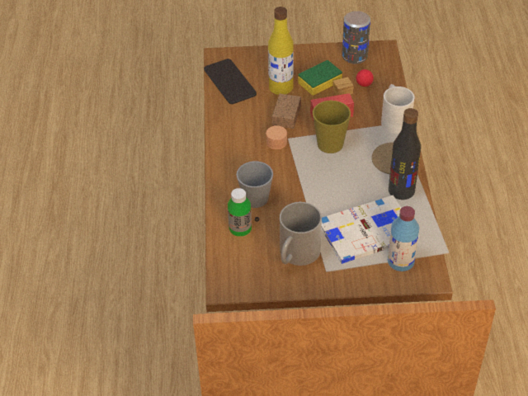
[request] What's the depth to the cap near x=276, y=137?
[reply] 2.29 meters
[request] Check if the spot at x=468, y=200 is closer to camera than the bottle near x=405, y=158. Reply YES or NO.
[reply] NO
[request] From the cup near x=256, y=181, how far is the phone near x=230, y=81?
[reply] 0.37 meters
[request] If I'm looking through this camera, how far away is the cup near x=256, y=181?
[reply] 2.20 meters
